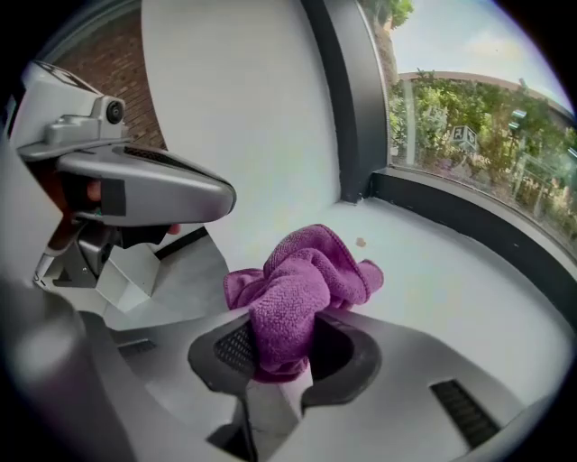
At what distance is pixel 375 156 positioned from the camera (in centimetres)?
22.1

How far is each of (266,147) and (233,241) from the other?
0.147m

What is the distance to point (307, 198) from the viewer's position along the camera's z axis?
23.8 centimetres

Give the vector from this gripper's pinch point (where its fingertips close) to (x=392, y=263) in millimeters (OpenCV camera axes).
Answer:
(126, -17, 30)

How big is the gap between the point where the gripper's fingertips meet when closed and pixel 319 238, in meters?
0.058

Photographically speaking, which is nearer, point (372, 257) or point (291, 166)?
point (372, 257)

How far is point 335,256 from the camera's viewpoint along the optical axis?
0.113 meters

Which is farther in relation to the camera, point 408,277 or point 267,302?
point 408,277

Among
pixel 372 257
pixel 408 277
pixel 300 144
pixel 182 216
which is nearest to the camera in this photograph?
pixel 182 216

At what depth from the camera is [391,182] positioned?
0.208 metres

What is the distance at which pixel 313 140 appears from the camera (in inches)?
7.69

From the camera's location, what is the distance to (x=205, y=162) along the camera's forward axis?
0.143m

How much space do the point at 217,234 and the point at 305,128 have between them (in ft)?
0.683

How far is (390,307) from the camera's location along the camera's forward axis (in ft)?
0.335

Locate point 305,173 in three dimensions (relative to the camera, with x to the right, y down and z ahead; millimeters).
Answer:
(25, -98, 215)

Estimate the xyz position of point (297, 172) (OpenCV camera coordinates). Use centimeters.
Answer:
(1.2, -9.7, 20.8)

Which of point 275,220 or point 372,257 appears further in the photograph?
point 275,220

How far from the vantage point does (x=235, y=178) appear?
0.169 m

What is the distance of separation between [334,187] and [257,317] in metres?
0.256

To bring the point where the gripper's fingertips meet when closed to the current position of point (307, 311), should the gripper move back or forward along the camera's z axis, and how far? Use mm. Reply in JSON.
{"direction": "back", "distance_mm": 38}

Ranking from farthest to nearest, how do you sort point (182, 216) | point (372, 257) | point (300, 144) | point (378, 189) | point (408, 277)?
point (378, 189)
point (300, 144)
point (372, 257)
point (408, 277)
point (182, 216)

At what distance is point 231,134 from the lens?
0.469 feet

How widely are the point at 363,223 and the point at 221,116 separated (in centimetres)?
25.0

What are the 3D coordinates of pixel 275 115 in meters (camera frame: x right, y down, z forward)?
(-0.021, -0.164, 0.155)

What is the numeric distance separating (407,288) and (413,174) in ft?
0.736

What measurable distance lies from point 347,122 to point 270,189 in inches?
6.59

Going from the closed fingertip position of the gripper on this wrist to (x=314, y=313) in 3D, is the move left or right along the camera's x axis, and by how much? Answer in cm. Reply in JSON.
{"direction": "right", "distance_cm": 2.1}
